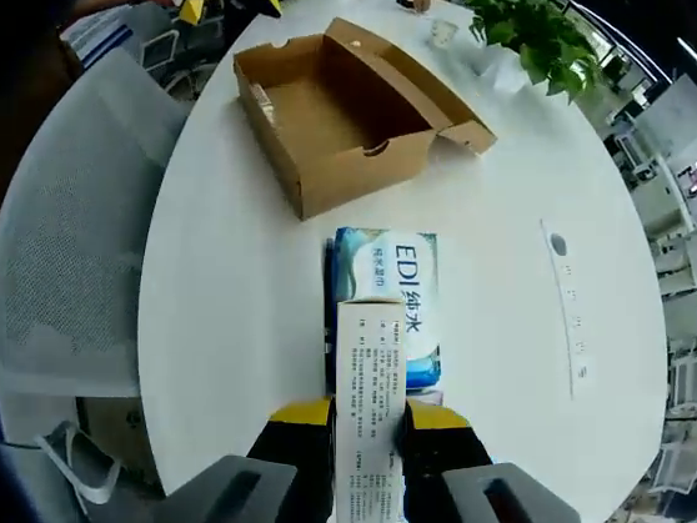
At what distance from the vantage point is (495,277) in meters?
0.29

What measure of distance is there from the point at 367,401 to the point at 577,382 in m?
0.40

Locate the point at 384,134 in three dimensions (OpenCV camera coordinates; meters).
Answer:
(0.048, -0.182, 0.344)

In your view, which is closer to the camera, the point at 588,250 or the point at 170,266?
the point at 170,266

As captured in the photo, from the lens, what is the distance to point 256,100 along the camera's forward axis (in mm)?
272

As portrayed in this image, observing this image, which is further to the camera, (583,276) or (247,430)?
(583,276)

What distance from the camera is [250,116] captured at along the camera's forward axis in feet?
1.11

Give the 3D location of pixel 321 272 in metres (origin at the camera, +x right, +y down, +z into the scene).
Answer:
(-0.028, 0.012, 0.272)

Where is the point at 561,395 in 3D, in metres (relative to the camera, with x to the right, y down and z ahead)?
(0.298, 0.186, 0.246)

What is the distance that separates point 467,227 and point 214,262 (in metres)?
0.31

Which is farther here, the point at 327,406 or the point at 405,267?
the point at 405,267

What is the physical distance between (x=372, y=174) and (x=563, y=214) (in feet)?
1.22

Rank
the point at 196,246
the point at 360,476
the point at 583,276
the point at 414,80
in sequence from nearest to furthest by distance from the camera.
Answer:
the point at 360,476 → the point at 196,246 → the point at 583,276 → the point at 414,80

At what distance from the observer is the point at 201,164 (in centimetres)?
30.6

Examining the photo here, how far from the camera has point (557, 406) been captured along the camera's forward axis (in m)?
0.24

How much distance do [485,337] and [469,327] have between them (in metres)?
0.03

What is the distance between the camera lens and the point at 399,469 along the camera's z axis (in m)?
0.08

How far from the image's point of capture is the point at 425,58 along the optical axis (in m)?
0.48

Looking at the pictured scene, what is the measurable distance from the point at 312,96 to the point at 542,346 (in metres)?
0.50

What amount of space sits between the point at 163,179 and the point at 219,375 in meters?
0.28

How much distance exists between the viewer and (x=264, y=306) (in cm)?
25.4

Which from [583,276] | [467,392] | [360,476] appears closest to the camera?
[360,476]

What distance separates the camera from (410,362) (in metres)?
0.19
